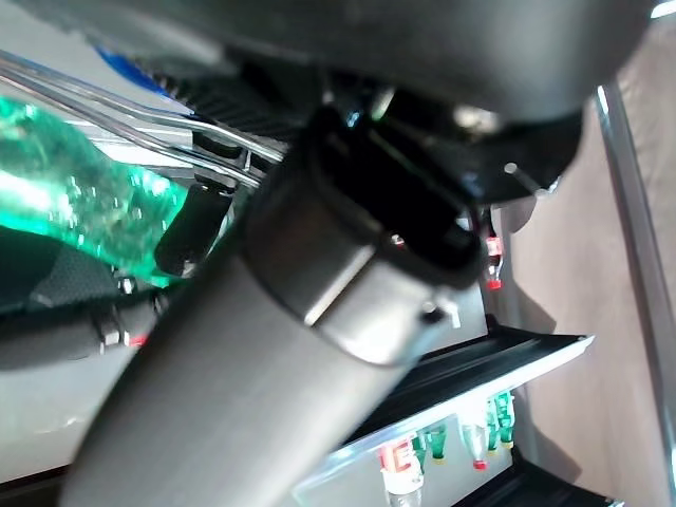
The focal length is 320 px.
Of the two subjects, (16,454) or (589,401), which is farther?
(589,401)

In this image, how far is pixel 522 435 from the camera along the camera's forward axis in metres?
1.167

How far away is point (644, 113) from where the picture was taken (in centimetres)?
78.8

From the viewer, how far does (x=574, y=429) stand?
1.030m

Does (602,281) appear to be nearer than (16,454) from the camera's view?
No

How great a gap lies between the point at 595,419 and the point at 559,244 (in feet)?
1.826

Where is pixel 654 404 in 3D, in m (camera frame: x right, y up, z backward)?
(0.864, -0.369, -0.855)

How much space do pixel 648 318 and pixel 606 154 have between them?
18.59 inches

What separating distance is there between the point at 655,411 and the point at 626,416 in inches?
3.04

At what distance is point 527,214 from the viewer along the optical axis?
1097mm

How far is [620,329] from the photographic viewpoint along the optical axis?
2.997 ft

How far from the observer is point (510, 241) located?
1.148 m

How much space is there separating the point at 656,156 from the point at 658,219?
0.158 m

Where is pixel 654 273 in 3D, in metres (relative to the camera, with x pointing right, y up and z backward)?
(0.838, -0.009, -0.836)

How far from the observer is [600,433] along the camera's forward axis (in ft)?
3.176

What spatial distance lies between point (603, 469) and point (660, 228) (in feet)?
2.424

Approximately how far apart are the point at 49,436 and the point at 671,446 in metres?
1.400

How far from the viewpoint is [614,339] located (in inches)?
36.51

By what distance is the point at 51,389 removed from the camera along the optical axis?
50.5 cm

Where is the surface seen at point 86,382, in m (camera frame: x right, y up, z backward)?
(-0.423, -0.189, -0.528)
